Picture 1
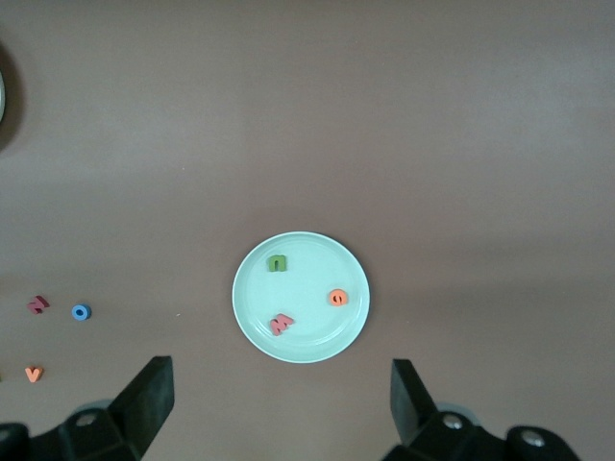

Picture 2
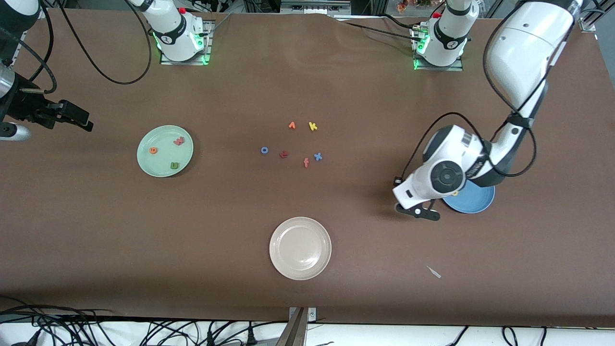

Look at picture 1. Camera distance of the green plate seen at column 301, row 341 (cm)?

56.9

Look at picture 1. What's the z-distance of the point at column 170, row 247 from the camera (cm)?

55.9

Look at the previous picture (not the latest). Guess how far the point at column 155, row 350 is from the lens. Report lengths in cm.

58.8

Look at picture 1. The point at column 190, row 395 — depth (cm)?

59.8

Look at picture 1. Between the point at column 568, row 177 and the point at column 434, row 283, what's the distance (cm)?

23.7

